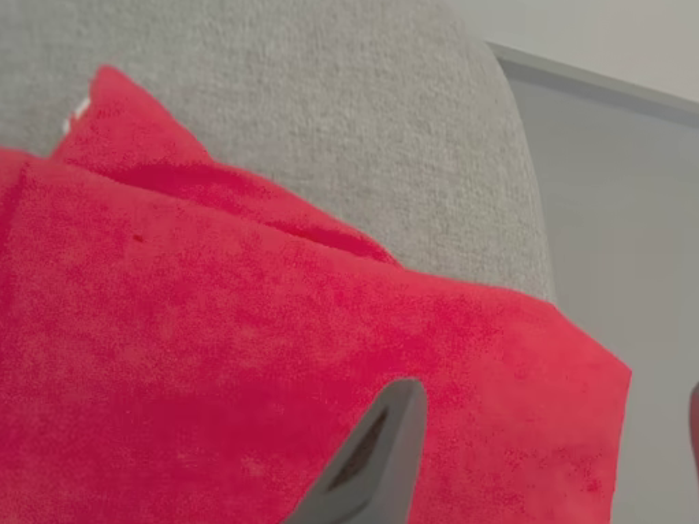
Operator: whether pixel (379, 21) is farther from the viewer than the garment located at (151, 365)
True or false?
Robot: True
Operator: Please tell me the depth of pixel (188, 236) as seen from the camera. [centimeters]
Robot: 20.9
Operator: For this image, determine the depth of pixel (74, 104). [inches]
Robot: 10.2
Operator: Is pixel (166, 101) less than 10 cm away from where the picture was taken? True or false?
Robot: False
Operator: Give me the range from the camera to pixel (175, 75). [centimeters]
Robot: 27.8
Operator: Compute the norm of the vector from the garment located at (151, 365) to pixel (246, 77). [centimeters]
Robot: 13.9
